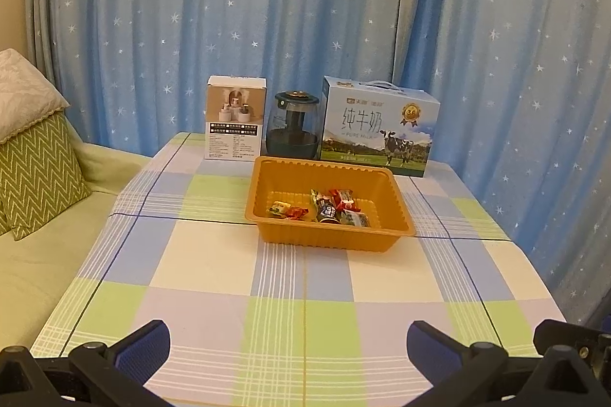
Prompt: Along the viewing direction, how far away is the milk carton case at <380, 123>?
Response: 80.9 centimetres

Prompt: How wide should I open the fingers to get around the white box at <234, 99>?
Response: 13.4 centimetres

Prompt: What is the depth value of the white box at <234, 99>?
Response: 77.3 centimetres

